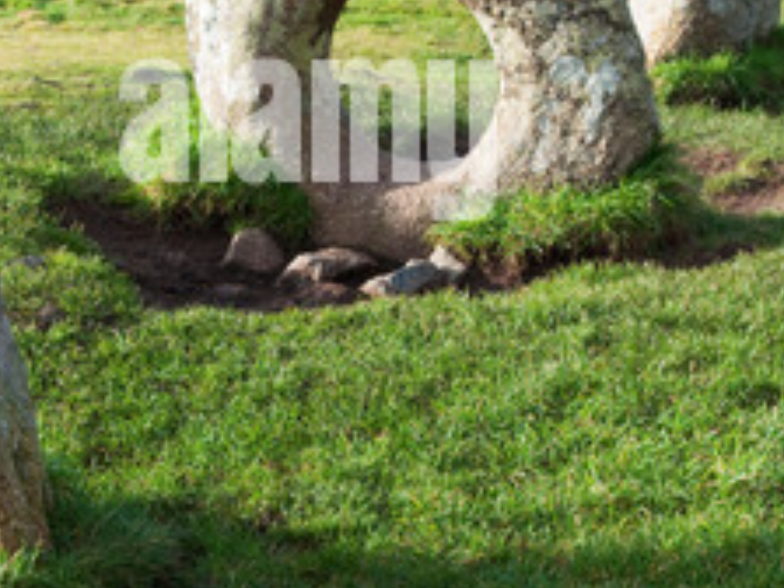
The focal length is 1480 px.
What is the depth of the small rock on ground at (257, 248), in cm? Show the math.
Endpoints: (222, 259), (285, 259)
Actual span ~ 36.0 cm
Span in pixels = 285 - 222 = 63 px
Distance from the camera = focal length * actual span / span in pixels = 1480 * 36.0 / 63 = 845.7 cm
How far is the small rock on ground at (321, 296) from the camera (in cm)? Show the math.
Endpoints: (292, 298), (358, 294)
Actual span ~ 35.2 cm
Span in pixels = sqrt((358 - 292)**2 + (298 - 294)**2) = 66 px
Distance from the camera = focal length * actual span / span in pixels = 1480 * 35.2 / 66 = 789.3 cm
